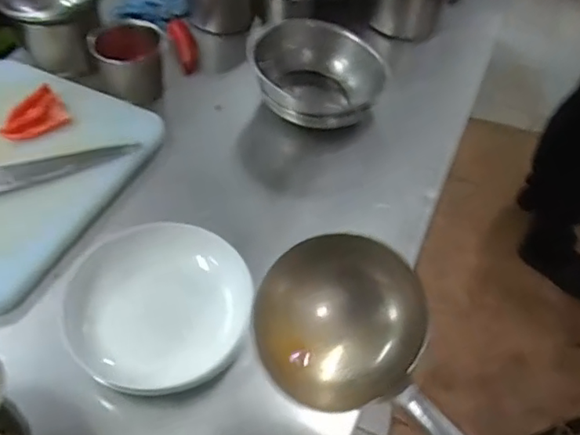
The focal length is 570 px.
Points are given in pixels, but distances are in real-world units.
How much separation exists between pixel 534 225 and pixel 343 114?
1332 millimetres

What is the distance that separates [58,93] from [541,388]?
4.659 ft

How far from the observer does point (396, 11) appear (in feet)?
3.685

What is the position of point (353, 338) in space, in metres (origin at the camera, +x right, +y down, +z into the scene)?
(0.053, 0.101, 0.479)

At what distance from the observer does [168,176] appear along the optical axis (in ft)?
2.838

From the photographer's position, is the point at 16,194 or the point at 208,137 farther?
the point at 208,137

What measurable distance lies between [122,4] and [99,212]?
544 mm

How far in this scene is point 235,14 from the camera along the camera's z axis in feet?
3.655

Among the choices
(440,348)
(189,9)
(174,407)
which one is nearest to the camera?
(174,407)

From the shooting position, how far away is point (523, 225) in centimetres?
196.9

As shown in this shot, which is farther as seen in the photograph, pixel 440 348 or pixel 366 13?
pixel 440 348

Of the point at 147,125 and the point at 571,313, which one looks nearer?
the point at 147,125

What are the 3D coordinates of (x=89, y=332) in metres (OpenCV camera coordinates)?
(-0.230, 0.133, 0.658)

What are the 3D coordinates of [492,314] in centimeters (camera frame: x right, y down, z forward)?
(61.6, 29.4, 174.1)

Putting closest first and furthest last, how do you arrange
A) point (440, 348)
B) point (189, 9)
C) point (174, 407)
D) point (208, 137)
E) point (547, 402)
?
1. point (174, 407)
2. point (208, 137)
3. point (189, 9)
4. point (547, 402)
5. point (440, 348)

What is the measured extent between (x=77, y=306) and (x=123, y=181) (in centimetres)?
22.4

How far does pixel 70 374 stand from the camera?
2.037 feet

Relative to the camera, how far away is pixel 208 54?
3.753 feet

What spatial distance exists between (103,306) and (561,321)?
4.733ft

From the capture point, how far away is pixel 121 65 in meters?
0.934

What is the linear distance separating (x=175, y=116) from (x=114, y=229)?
0.247m

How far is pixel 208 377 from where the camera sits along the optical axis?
64.8 cm

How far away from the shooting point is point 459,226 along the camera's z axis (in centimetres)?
187.1
